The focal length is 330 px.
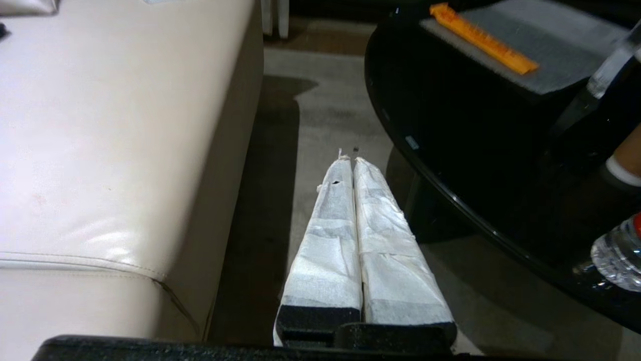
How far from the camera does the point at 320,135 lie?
1093 millimetres

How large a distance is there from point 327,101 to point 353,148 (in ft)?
0.845

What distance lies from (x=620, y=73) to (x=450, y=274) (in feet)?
1.701

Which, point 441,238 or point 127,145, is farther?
point 441,238

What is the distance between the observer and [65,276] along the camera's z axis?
12.03 inches

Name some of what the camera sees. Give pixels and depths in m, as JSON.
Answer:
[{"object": "black table", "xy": [451, 125], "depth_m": 0.496}, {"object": "grey mat", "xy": [561, 54], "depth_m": 0.679}]

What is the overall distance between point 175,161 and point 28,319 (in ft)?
0.670

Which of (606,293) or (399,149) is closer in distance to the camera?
(606,293)

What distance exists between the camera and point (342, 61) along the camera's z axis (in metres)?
1.390

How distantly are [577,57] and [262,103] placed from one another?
2.957 feet

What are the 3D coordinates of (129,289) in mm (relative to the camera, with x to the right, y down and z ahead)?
(-182, 98, 308)

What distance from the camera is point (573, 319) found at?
2.487ft

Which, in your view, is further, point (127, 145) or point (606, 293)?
point (127, 145)

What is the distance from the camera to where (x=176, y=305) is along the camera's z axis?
369mm

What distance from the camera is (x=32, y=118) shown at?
422 mm

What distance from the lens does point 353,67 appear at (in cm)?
136.6

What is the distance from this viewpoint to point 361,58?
141.5cm

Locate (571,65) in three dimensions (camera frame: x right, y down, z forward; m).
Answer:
(0.506, -0.242, 0.649)
